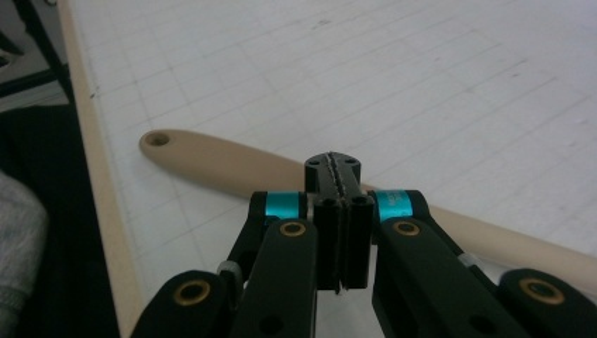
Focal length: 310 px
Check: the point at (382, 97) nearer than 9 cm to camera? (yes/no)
no

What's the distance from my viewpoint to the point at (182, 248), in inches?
The point at (182, 248) sits about 5.1 in away.

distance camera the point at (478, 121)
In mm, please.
Close to 157 mm.

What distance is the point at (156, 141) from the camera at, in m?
Roughly 0.160 m.

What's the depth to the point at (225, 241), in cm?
12.8 cm or so.

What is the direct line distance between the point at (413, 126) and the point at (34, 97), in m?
About 1.567 m.

